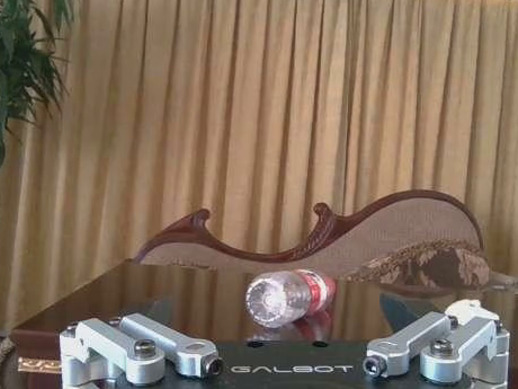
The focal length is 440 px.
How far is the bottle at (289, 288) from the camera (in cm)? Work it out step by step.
Physical size ≈ 5.9 cm
Opposite edges: (287, 271), (294, 320)
Size in pixels = sqrt((294 - 287)^2 + (320 - 271)^2) = 49 px
Distance from the camera = focal length * physical size / size in pixels = 440 * 5.9 / 49 = 53.0 cm
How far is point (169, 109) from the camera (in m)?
2.61
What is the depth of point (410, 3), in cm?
274.9
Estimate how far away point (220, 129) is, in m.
2.62
